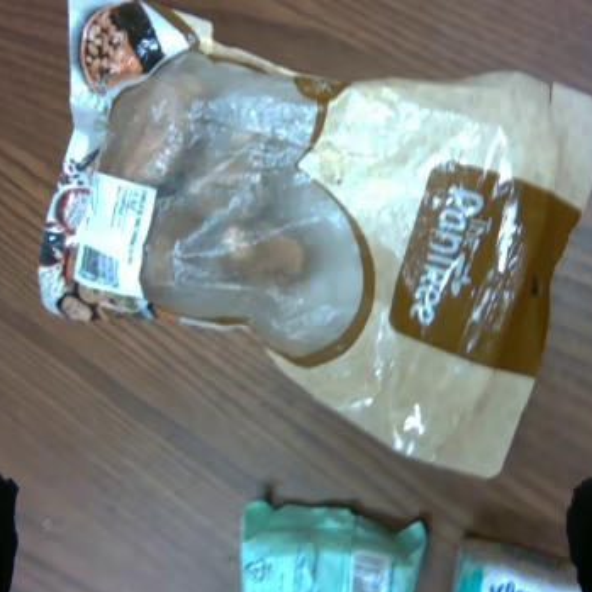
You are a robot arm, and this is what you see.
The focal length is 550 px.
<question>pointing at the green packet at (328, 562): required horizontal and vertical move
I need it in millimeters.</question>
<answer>right by 9 millimeters; down by 125 millimeters</answer>
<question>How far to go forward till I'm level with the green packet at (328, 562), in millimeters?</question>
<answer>94 millimeters</answer>
